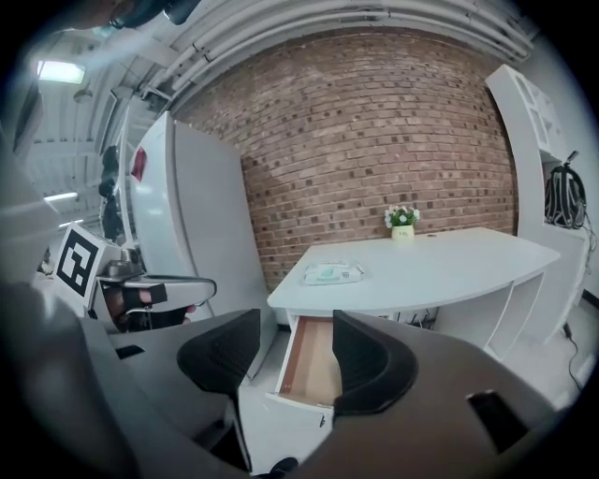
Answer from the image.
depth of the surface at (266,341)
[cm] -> Approx. 90.7 centimeters
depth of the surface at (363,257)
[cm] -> Approx. 56.8 centimeters
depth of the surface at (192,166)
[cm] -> Approx. 50.2 centimeters
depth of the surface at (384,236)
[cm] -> Approx. 78.7 centimeters
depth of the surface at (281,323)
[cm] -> Approx. 112.5 centimeters
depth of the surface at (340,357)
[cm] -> Approx. 7.6 centimeters
